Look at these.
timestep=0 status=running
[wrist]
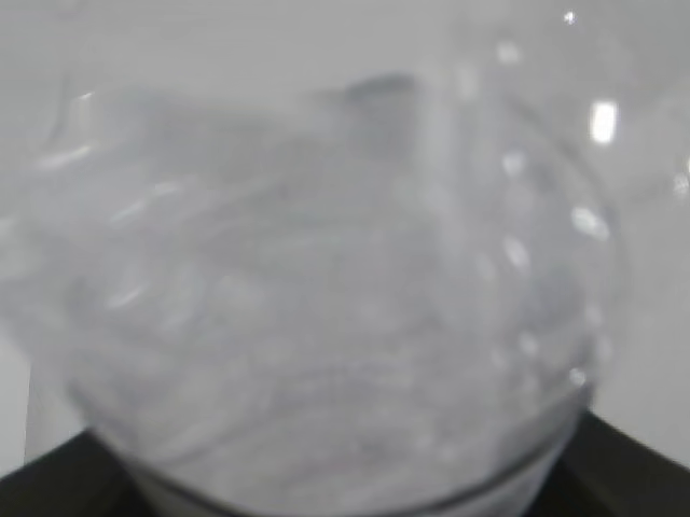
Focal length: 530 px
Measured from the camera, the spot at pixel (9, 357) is 39 cm away.
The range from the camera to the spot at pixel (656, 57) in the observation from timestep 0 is 32 cm.
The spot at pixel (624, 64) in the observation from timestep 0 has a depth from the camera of 32 cm.
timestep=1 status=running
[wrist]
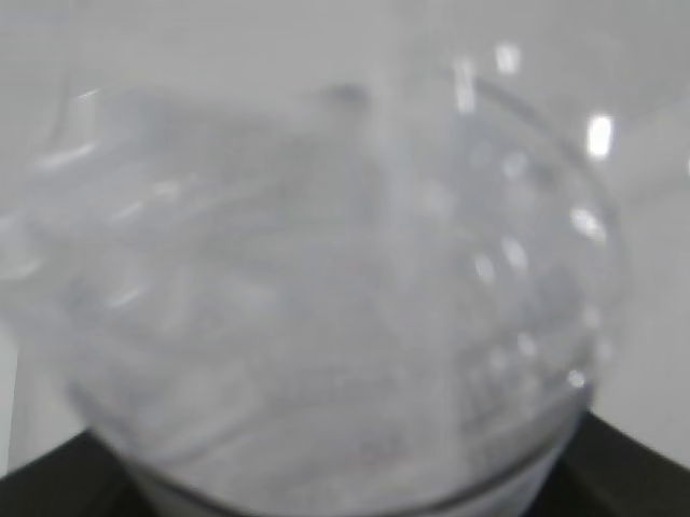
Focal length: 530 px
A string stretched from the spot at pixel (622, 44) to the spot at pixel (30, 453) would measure 49 cm.
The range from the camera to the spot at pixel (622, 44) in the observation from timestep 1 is 33 cm.
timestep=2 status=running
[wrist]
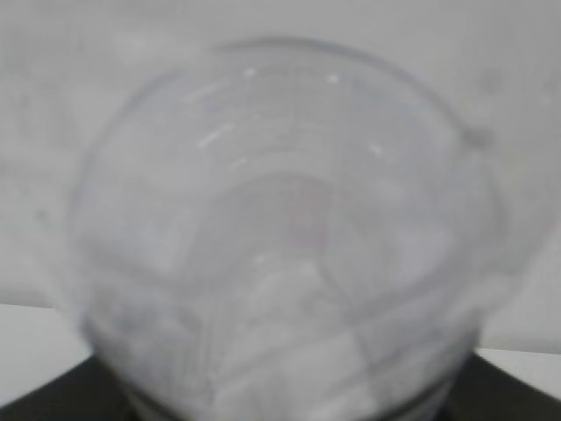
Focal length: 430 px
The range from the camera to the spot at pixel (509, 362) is 37 cm.
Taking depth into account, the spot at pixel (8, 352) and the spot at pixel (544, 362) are 46 cm apart.
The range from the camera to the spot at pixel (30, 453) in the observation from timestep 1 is 39 cm.
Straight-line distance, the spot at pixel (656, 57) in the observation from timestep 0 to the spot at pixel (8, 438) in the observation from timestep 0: 49 cm.
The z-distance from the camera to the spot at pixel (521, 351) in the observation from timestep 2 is 39 cm.
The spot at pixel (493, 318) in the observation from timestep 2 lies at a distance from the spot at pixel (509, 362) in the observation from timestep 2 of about 4 cm.
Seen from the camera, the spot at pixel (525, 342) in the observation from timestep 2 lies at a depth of 40 cm.
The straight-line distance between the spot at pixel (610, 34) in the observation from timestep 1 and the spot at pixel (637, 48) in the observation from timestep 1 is 2 cm.
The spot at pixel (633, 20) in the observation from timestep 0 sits 32 cm from the camera.
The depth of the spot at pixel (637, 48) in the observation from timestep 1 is 32 cm.
